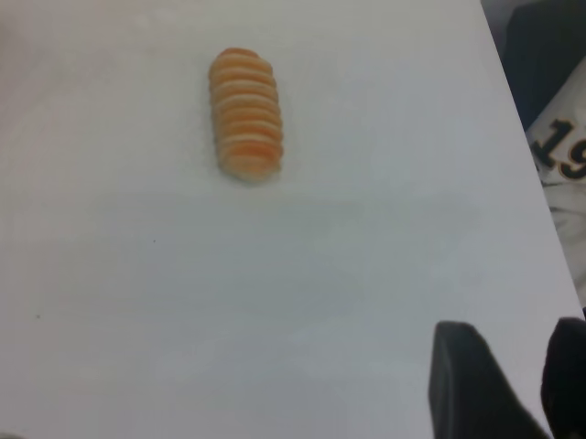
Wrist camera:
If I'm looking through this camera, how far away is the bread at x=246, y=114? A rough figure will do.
about 49 cm
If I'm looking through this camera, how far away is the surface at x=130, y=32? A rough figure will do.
about 59 cm
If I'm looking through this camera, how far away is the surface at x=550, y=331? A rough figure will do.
about 46 cm
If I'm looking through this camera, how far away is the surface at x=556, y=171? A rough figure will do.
about 64 cm
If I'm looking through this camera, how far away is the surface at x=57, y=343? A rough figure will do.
about 42 cm
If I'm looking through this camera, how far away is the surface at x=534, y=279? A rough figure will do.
about 48 cm
